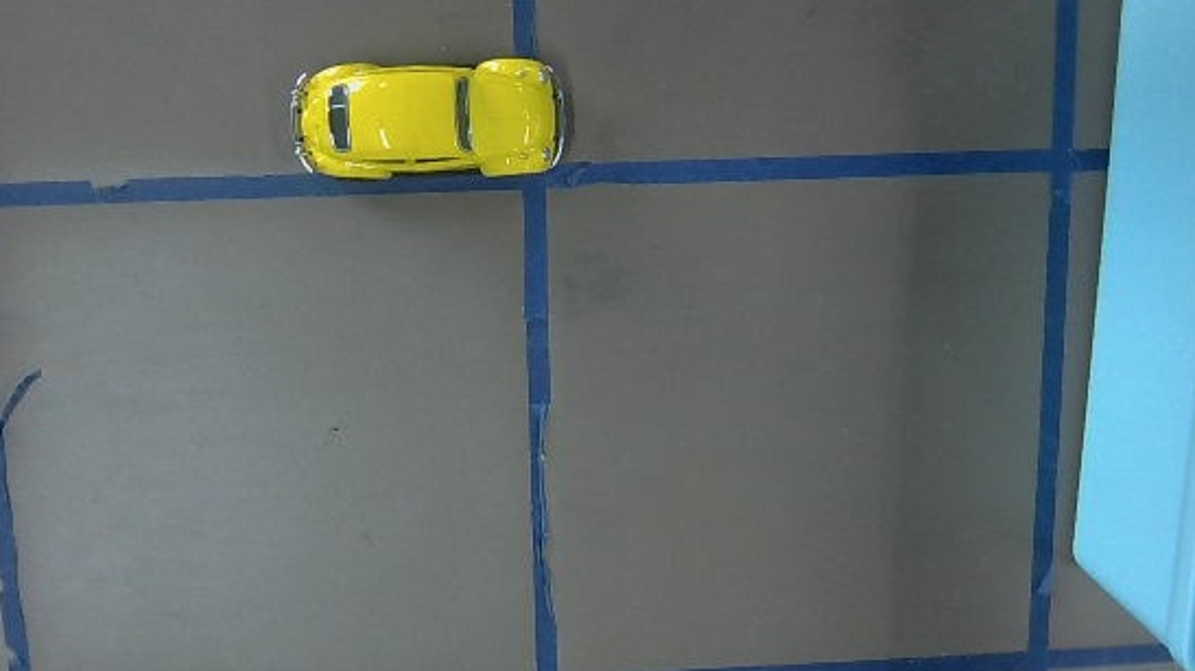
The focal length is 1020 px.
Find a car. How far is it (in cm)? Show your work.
Position in the image: (368, 123)
Edge pixels: (294, 125), (562, 114)
Span in the image = √((562 − 294)² + (125 − 114)²) = 268 px
Actual span ≈ 11.2 cm
Distance from the camera = focal length × actual span ÷ span in the image = 1020 × 11.2 ÷ 268 = 42.6 cm
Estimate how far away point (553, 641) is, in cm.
48.3
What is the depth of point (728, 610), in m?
0.484
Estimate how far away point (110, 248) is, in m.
0.444
